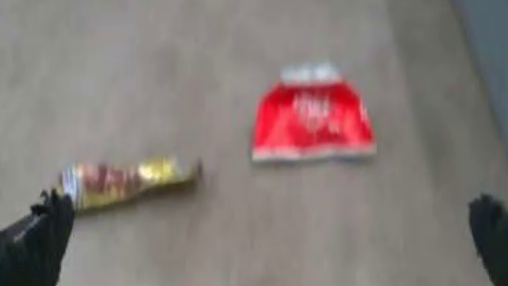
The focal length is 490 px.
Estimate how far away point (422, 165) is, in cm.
64.7
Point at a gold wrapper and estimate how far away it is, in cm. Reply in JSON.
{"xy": [97, 186], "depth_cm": 61.7}
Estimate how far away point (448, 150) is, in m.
0.664
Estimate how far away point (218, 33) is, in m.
0.853
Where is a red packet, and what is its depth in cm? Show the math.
Location: (311, 118)
Endpoints: (257, 116), (365, 109)
Size in the image = sqrt((365 - 257)^2 + (116 - 109)^2) = 108 px
Physical size ≈ 14.5 cm
Distance from the camera = focal length * physical size / size in the image = 490 * 14.5 / 108 = 65.8 cm
